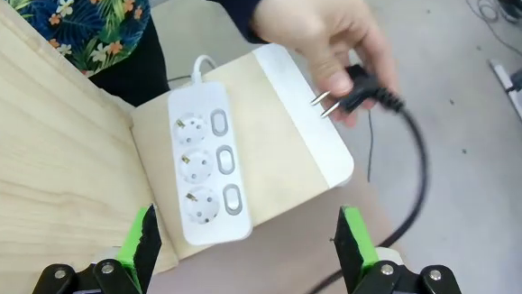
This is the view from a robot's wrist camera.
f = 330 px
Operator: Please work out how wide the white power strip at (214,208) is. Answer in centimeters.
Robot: ~7.4 cm
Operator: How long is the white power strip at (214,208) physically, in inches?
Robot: ~7.5 in
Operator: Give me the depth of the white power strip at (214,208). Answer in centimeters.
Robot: ~35.5 cm
